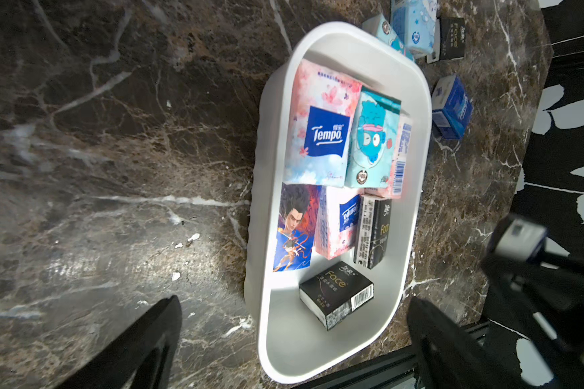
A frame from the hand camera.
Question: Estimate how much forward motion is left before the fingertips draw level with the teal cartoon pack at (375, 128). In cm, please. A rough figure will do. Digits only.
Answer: 11

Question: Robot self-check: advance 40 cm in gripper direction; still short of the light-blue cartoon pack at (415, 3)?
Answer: No

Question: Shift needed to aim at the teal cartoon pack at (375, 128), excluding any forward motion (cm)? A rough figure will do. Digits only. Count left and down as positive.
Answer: -6, -5

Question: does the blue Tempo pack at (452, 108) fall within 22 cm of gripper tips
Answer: No

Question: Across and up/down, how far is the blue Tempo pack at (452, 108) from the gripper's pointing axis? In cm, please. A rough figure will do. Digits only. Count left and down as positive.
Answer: -21, -4

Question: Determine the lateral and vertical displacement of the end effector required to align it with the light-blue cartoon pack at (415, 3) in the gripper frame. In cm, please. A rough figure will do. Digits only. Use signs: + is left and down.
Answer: -12, -14

